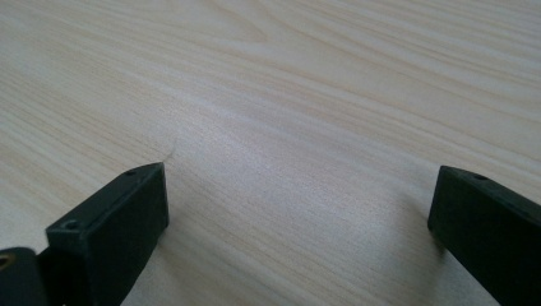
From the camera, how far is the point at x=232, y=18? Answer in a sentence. From the lens, the point at x=232, y=18 is about 0.148 meters away.
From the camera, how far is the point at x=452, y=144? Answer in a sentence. From the lens, the point at x=452, y=144 is about 0.112 meters away.
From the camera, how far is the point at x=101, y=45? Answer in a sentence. From the lens, the point at x=101, y=45 is about 0.139 meters away.
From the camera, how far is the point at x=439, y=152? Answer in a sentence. From the lens, the point at x=439, y=152 is about 0.111 meters away.
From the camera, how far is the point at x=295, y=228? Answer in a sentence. From the lens, the point at x=295, y=228 is about 0.097 meters away.
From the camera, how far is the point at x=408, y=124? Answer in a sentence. From the lens, the point at x=408, y=124 is about 0.117 meters away.
